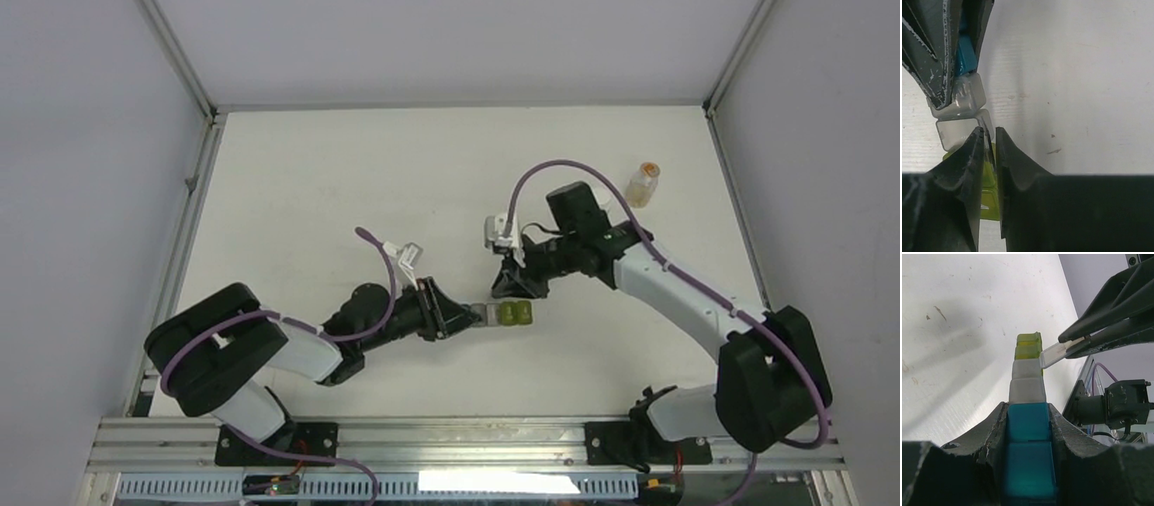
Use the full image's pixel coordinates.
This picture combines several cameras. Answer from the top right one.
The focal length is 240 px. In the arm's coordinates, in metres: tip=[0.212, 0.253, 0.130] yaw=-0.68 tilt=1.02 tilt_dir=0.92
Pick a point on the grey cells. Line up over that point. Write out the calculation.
Grey cells: at (956, 131)
Where the gripper would land: (996, 134)
Error right in the image ≈ -0.026 m
Error up in the image ≈ 0.001 m
Image right, in the arm's axes = (cos(yaw), sin(yaw)) = (cos(-0.68), sin(-0.68)) = (0.778, -0.629)
Image up, in the arm's axes = (-sin(yaw), cos(yaw)) = (0.629, 0.778)
Move = error right * image right + error up * image up = -0.026 * (0.778, -0.629) + 0.001 * (0.629, 0.778) = (-0.020, 0.017) m
New position = tip + move = (0.212, 0.253) + (-0.020, 0.017) = (0.192, 0.270) m
Distance to move = sqrt((-0.020)^2 + 0.017^2) = 0.026 m
Lined up already (within 0.02 m)? 0.026 >= 0.02, so no
